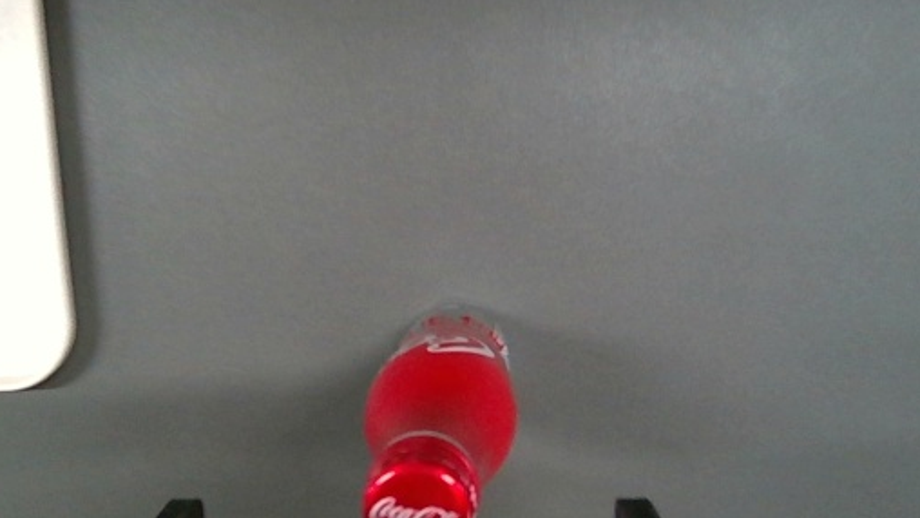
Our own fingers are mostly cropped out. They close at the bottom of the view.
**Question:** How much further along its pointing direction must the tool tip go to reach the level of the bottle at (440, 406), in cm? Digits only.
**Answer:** 4.9

